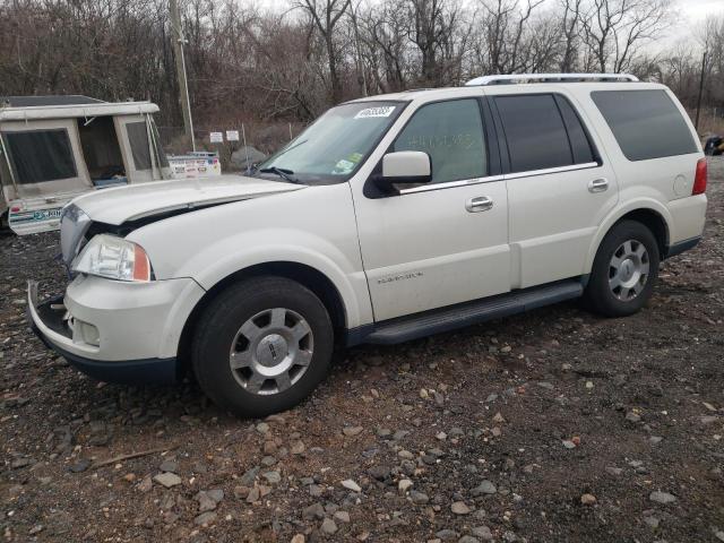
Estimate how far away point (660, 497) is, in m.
2.596
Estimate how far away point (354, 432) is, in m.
3.246
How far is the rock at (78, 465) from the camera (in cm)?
300.4
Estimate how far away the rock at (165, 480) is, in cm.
285.9
